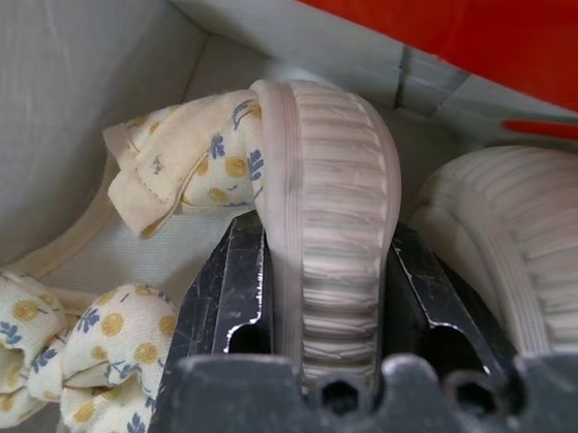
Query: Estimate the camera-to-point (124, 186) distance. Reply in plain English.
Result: I'd estimate 9.7 centimetres.
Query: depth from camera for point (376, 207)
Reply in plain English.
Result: Approximately 7.1 centimetres.
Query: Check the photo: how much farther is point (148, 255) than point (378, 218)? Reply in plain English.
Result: The gap is 4.7 centimetres.
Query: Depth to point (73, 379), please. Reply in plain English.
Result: Approximately 9.2 centimetres.
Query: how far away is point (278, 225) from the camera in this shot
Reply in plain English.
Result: I'd say 6.9 centimetres.
